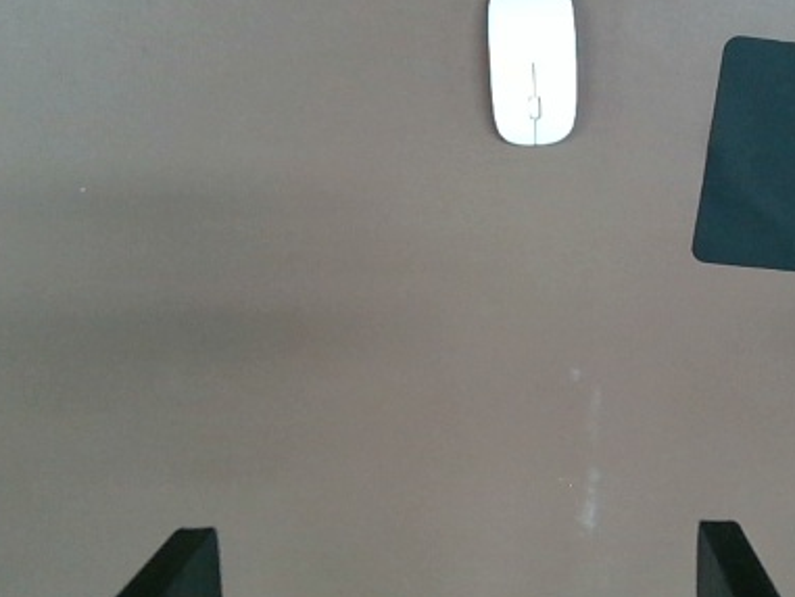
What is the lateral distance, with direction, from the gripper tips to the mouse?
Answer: 23 millimetres right
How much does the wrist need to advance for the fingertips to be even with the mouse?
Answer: 389 millimetres
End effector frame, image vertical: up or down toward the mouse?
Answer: Up
